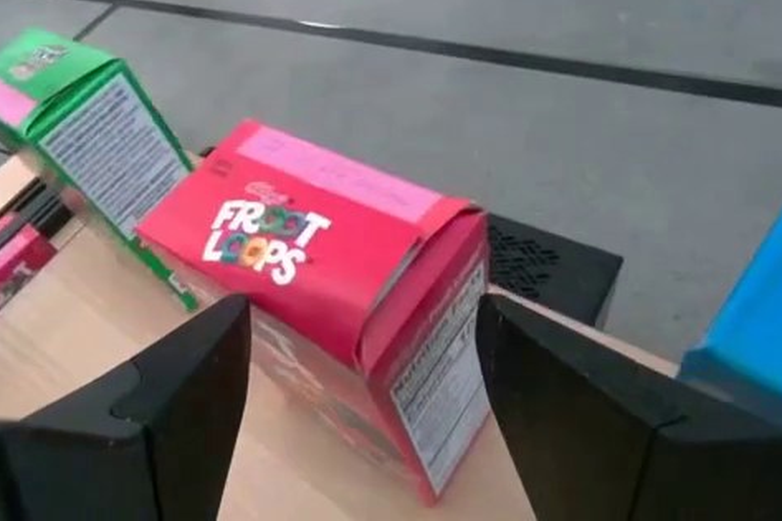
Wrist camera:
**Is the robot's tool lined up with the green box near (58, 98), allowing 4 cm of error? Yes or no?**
No

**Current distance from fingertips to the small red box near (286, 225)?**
About 2.5 cm

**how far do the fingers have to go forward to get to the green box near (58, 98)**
About 8.8 cm

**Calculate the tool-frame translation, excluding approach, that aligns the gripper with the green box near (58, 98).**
Left 9.7 cm; up 3.3 cm

